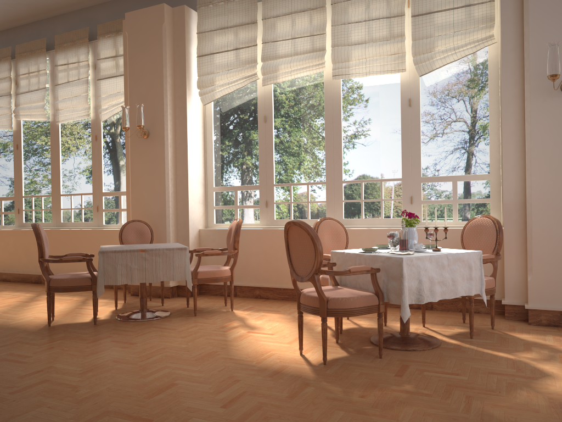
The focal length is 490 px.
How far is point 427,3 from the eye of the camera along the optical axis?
469 centimetres

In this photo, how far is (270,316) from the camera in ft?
15.2

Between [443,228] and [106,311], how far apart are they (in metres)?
3.47

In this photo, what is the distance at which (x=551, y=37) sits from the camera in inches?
157

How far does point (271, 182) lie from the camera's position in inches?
223

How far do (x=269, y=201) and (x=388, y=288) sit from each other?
2.70 meters

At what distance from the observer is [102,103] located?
22.0 ft

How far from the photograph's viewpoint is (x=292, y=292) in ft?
17.7

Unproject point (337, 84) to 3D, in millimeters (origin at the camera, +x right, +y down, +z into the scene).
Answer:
(618, -1435, 5297)

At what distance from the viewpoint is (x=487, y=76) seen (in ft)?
15.3

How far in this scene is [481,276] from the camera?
3.48 metres

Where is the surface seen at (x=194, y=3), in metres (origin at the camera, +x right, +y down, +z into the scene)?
(-1.11, -2.72, 6.22)

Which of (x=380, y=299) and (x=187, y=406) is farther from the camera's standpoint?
(x=380, y=299)

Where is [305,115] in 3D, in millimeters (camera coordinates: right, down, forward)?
(281, -1144, 5477)

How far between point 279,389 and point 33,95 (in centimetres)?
654

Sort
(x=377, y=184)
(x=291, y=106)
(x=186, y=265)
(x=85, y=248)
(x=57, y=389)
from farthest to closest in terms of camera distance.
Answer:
(x=85, y=248) > (x=291, y=106) > (x=377, y=184) > (x=186, y=265) > (x=57, y=389)

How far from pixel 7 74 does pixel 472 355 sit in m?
7.72

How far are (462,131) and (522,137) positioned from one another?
646 millimetres

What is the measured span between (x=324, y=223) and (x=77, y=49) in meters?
4.85

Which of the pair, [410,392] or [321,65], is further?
[321,65]

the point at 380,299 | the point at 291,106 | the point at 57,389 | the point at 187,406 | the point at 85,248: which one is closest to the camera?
the point at 187,406

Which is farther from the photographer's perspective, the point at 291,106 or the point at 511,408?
the point at 291,106

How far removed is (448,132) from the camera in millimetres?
4819
